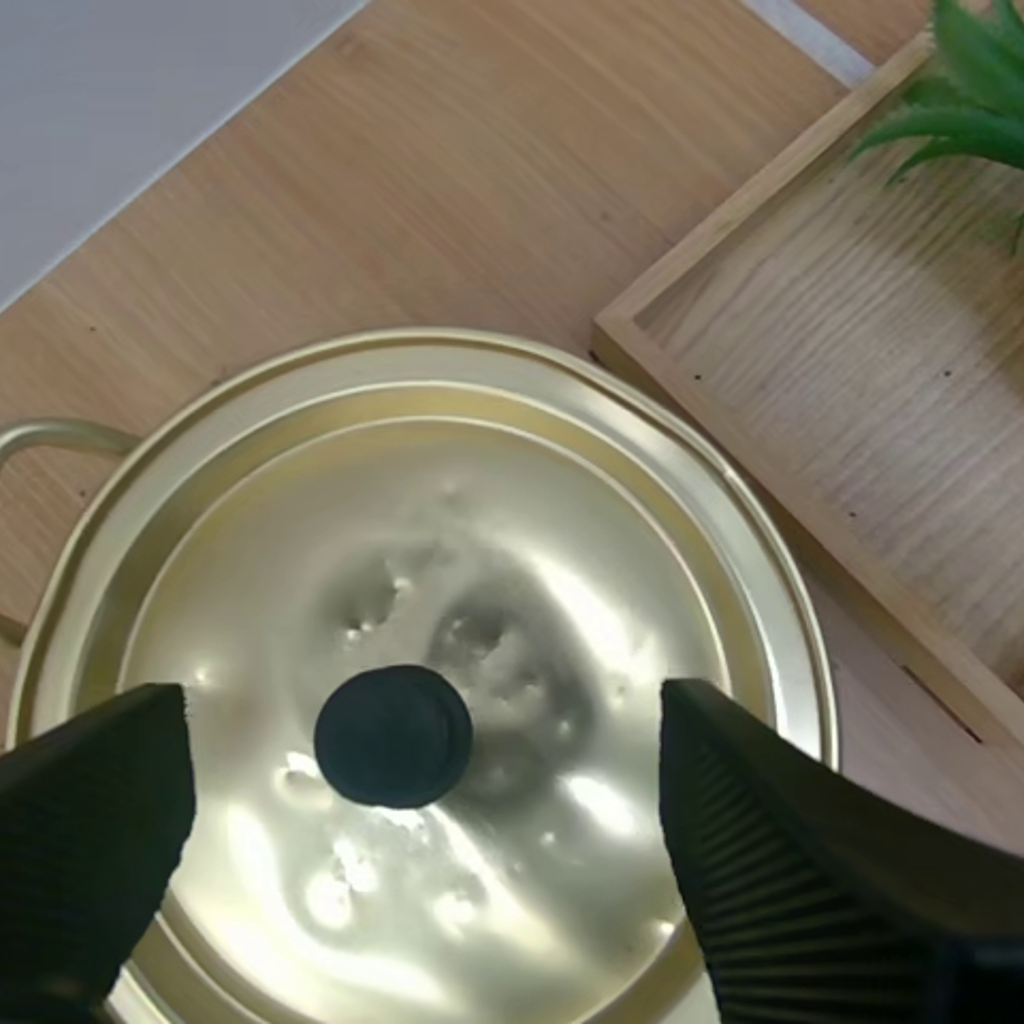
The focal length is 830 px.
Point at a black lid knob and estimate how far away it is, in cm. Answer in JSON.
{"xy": [395, 730], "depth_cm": 14.4}
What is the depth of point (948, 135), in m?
0.22
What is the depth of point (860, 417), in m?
0.24
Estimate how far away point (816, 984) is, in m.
0.07
